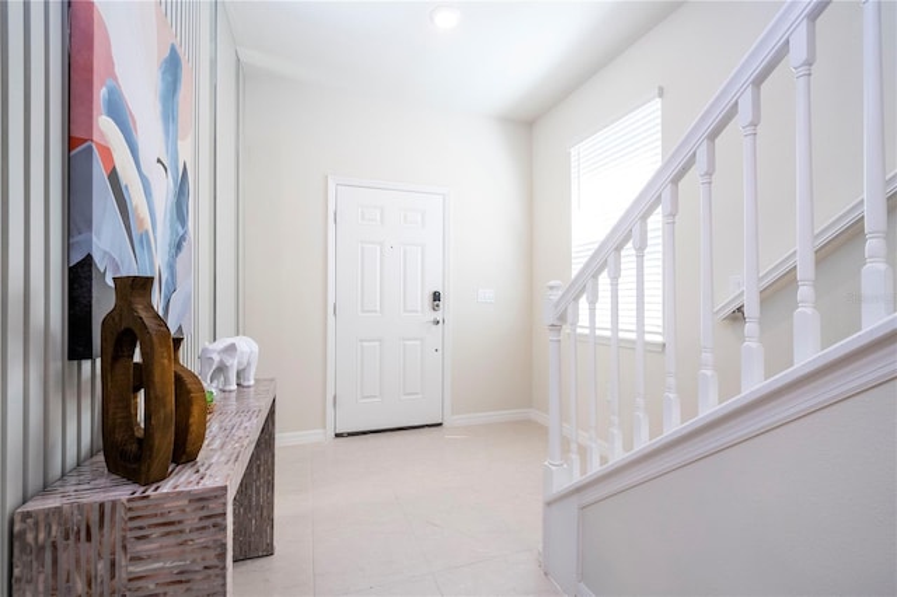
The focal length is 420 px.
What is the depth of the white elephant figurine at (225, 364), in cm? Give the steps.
Endpoints: (200, 363), (257, 363)
Real span ≈ 21.5 cm
Span in the image = 257 − 200 = 57 px
Depth = focal length × real span ÷ span in the image = 420 × 21.5 ÷ 57 = 158.4 cm
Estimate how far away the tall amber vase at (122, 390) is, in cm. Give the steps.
Endpoints: (137, 277), (137, 484)
Real span ≈ 37.2 cm
Span in the image = 484 − 277 = 207 px
Depth = focal length × real span ÷ span in the image = 420 × 37.2 ÷ 207 = 75.5 cm
